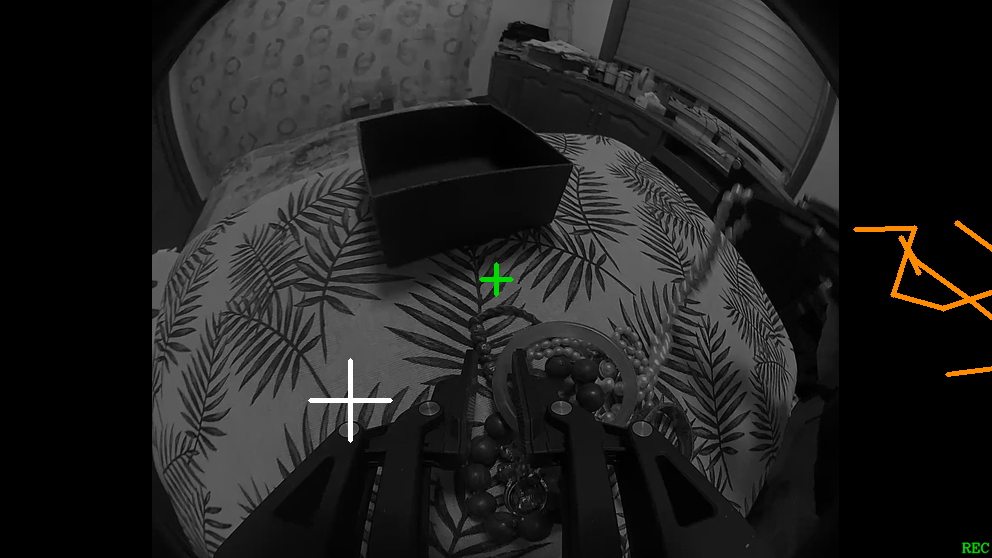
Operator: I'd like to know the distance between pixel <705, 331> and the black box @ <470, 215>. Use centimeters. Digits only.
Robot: 20.4
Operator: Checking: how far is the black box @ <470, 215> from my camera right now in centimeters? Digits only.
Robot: 15.1
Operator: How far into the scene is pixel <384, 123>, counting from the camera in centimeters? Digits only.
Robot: 17.5
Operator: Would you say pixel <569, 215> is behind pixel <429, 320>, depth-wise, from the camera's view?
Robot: yes
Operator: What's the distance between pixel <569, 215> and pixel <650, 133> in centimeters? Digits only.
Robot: 119.9
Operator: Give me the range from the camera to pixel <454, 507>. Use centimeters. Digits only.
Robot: 9.1
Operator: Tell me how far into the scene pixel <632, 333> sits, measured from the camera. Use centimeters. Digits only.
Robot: 15.1
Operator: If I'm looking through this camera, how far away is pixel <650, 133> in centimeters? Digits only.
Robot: 92.4
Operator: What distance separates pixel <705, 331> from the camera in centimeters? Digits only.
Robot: 16.5
